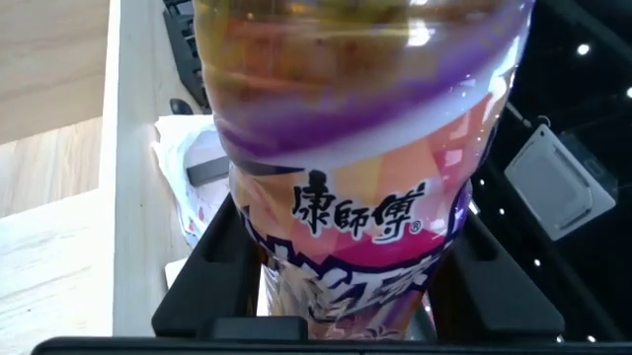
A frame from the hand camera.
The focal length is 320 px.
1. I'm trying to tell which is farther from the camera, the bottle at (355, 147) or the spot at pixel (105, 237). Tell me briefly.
The spot at pixel (105, 237) is farther.
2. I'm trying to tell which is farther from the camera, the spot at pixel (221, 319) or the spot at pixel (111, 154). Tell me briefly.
The spot at pixel (111, 154) is farther.
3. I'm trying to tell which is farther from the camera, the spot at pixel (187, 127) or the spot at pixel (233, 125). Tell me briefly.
The spot at pixel (187, 127) is farther.
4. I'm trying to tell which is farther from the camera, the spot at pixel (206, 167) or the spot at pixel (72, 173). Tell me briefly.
The spot at pixel (72, 173) is farther.
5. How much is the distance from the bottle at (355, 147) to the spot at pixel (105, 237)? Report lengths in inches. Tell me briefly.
Roughly 13.7 inches.
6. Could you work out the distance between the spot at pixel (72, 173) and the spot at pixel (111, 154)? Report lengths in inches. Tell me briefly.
Approximately 34.6 inches.
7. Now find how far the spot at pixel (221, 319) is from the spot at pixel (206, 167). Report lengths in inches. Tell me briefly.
It's about 24.4 inches.
